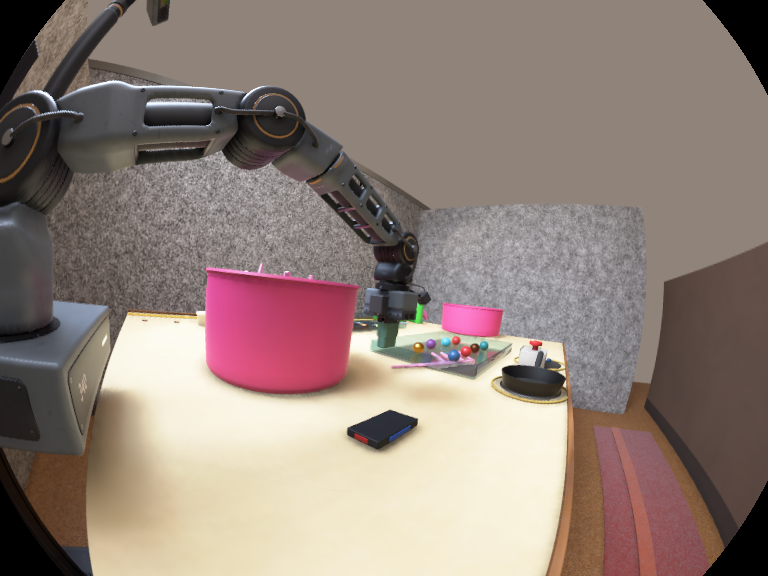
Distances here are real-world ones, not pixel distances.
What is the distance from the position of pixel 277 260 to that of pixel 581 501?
8.229ft

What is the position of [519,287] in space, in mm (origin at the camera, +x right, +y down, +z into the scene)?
(1429, -5, 2478)

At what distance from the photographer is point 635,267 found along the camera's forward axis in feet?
5.503

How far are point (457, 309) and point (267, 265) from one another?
138.0 cm

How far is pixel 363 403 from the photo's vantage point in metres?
0.471

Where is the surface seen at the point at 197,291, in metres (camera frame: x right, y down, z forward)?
(-1.209, 0.023, 1.377)

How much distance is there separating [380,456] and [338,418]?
12.1 centimetres

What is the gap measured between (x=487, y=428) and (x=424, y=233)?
3.056m

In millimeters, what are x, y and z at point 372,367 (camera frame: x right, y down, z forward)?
(-33, 230, 726)

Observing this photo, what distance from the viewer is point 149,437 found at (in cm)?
19.3

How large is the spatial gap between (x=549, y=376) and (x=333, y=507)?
0.694 m

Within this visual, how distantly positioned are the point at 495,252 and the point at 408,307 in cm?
252.7

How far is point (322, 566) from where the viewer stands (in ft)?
0.373

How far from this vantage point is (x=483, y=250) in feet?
9.066

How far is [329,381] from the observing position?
0.514m

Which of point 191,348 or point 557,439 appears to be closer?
point 557,439

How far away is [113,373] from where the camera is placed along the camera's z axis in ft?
0.935

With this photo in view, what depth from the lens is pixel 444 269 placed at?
3057 mm

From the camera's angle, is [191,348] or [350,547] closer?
[350,547]

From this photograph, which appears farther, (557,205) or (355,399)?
(557,205)

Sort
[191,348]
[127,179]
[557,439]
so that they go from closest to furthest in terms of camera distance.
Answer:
1. [557,439]
2. [191,348]
3. [127,179]

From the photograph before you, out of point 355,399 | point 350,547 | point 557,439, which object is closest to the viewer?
point 350,547

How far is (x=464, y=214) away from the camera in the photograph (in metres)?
2.936
